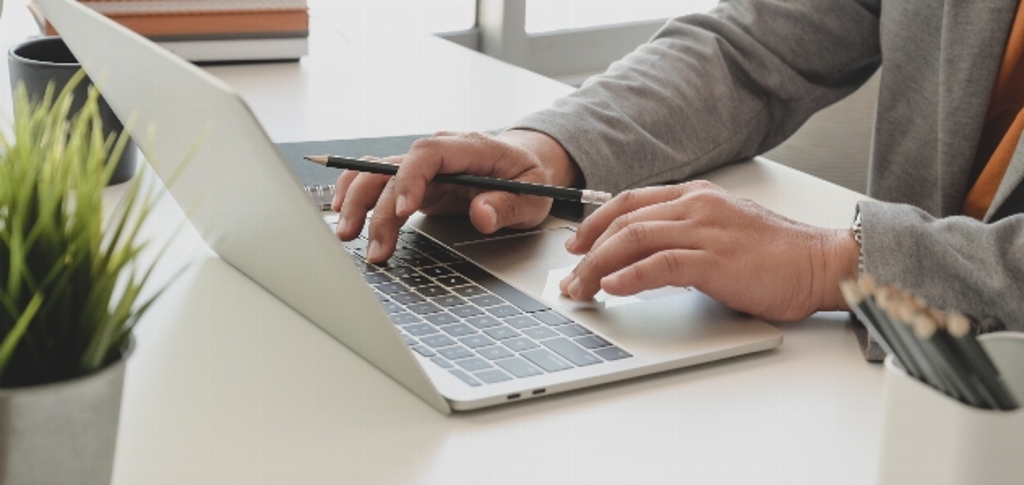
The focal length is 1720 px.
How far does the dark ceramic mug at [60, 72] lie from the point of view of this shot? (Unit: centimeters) 116.5 centimeters
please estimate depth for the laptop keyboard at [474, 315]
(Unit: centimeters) 98.5 centimeters
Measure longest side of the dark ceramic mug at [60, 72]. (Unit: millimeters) 113 millimeters
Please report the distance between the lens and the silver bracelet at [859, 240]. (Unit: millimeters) 1034 millimeters
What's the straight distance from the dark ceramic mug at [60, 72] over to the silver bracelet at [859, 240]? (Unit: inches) 21.4 inches
